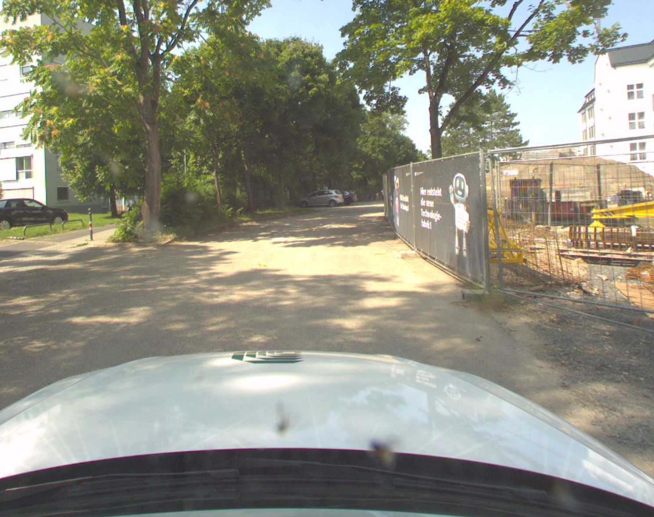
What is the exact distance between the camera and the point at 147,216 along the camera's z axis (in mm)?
12284

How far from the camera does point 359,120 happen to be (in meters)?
27.6

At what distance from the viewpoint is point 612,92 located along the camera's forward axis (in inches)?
2562

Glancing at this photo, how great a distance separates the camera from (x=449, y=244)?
731 centimetres

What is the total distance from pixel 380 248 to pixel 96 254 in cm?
722

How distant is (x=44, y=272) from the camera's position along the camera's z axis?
8002 mm

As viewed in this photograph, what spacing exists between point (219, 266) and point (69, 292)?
303cm

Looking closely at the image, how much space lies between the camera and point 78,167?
23.7 meters

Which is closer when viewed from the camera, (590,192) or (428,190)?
(428,190)

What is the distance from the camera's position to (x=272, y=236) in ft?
45.1

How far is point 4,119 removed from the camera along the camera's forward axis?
3610 centimetres

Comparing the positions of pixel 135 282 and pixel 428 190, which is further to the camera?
pixel 428 190

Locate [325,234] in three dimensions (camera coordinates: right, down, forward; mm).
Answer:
(-138, -790, 14161)

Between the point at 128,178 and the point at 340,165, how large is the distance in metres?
32.7

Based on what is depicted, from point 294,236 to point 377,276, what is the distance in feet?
20.9

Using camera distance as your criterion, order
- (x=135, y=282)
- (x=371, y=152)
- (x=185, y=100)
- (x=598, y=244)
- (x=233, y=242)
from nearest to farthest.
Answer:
1. (x=135, y=282)
2. (x=598, y=244)
3. (x=233, y=242)
4. (x=185, y=100)
5. (x=371, y=152)

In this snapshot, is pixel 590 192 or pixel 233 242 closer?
pixel 233 242

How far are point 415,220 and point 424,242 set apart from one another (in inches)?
28.8

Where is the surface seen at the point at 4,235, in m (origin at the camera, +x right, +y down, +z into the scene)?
(-11.57, -0.69, 13.75)

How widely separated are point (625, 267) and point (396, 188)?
512 centimetres

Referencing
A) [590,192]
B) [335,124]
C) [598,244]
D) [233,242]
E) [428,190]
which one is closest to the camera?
[428,190]

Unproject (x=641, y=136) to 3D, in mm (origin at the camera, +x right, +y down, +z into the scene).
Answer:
(3150, -1263, 4749)

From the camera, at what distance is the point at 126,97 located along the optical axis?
1143cm
